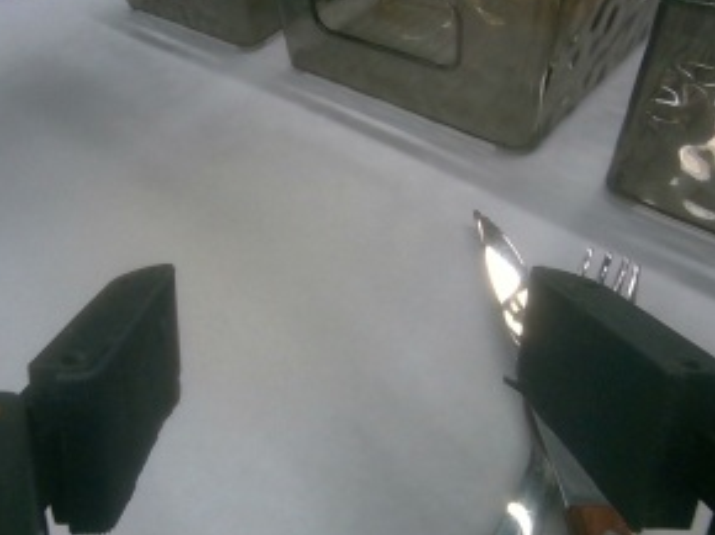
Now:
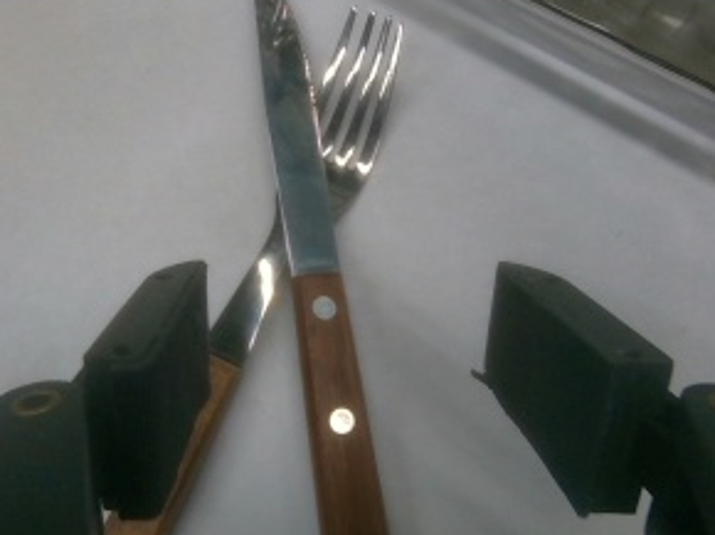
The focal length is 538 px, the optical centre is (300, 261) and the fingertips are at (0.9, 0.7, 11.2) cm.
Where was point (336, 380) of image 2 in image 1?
out of view
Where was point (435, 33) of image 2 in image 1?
[655, 272]
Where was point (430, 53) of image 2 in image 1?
[656, 289]
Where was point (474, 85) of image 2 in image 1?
[712, 322]
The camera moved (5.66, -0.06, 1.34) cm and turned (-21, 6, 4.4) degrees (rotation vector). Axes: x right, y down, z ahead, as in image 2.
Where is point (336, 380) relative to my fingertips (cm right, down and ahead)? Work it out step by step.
Match in image 1: out of view, so can't triangulate
Depth ≈ 12.6 cm
Right of the camera = (x − centre x) × depth ÷ focal length = (336 − 300) × 12.6 ÷ 538 = 0.8 cm
Down from the camera = (y − centre y) × depth ÷ focal length = (380 − 261) × 12.6 ÷ 538 = 2.8 cm
Offset = (right, down, depth) − fingertips = (0.8, 2.8, 12.6) − (0.9, 0.7, 11.2) = (-0.1, 2.1, 1.4) cm
Would closing now pinch that exact spot? no
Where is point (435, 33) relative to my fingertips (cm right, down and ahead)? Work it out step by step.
Match in image 1: (655, 272)
Lens distortion: small
Corrected for the turn = (655, 272) rotated by (21, -6, -4.4) degrees = (592, 46)
Disparity in x = 592 − 435 = 157 px
Pixels from centre = 592 − 300 = 292 px
Depth = (focal length × move right − pixels from centre × move ahead) ÷ disparity = (538 × 5.66 − 292 × 1.34) ÷ 157 = (3045.08 − 391.28) ÷ 157 = 2653.8 ÷ 157 = 16.9 cm
Right of the camera = (x − centre x) × depth ÷ focal length = (435 − 300) × 16.9 ÷ 538 = 4.2 cm
Down from the camera = (y − centre y) × depth ÷ focal length = (33 − 261) × 16.9 ÷ 538 = -7.2 cm
Offset = (right, down, depth) − fingertips = (4.2, -7.2, 16.9) − (0.9, 0.7, 11.2) = (3.3, -7.9, 5.7) cm
Would closing now pinch that exact spot? no
